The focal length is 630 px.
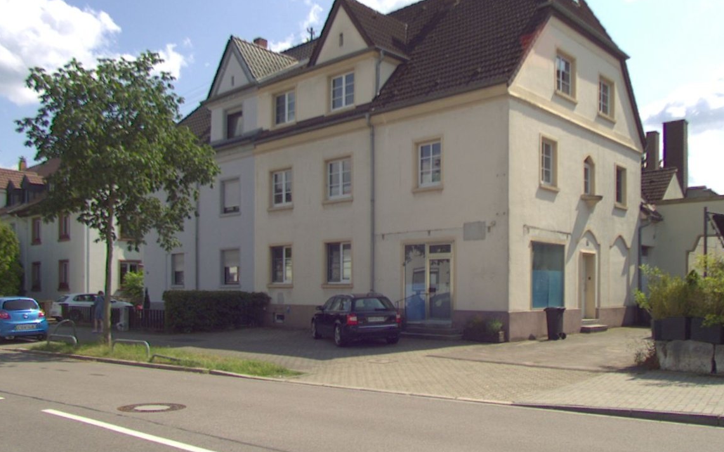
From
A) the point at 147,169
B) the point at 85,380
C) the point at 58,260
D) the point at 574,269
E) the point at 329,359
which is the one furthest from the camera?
the point at 58,260

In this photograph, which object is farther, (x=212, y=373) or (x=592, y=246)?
(x=592, y=246)

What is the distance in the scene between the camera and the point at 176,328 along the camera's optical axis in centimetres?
2282

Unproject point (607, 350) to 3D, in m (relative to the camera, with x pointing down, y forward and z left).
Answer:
(3.10, 15.91, -6.31)

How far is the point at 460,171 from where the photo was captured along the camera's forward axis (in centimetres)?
1929

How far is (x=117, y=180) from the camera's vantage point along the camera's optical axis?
1558cm

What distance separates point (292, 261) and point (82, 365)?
34.8 ft

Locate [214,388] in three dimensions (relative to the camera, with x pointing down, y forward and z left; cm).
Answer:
(267, 1052, 249)

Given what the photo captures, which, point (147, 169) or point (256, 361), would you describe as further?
point (147, 169)

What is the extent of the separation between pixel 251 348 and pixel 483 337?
6552 mm

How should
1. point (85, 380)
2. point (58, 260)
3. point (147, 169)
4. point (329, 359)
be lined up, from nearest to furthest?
point (85, 380) → point (329, 359) → point (147, 169) → point (58, 260)

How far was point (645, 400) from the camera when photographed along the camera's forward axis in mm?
8610

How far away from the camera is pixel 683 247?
25969 millimetres

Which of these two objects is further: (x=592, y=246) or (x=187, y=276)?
(x=187, y=276)

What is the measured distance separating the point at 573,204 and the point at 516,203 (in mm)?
3832

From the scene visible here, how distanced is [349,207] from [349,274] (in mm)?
2296

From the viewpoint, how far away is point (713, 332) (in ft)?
36.3

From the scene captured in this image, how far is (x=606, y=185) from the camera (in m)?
23.2

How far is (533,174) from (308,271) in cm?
908

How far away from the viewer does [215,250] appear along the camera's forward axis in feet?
92.1

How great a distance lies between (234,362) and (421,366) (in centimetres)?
413

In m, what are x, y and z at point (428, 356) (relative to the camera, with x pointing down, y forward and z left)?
(3.05, 14.99, -1.60)

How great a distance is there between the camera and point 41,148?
17.1 metres
